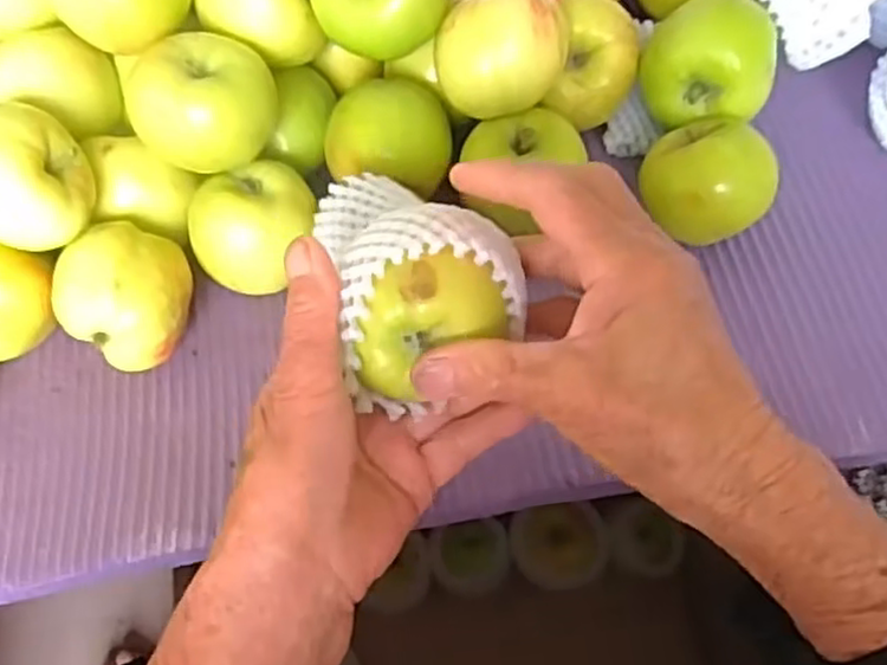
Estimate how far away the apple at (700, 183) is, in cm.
40.3
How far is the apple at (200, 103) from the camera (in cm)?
37.4
